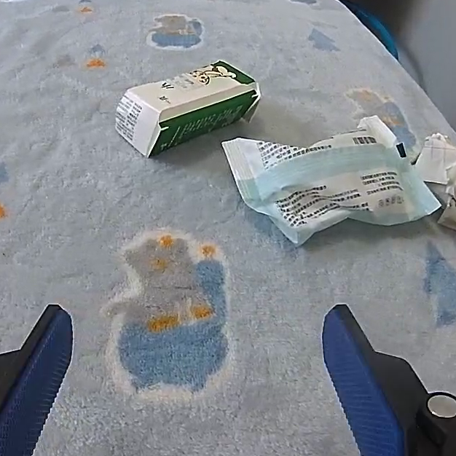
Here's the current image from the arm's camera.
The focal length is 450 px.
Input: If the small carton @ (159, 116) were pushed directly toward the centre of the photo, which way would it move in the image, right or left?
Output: right
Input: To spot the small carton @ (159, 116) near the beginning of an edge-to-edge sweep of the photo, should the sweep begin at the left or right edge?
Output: left
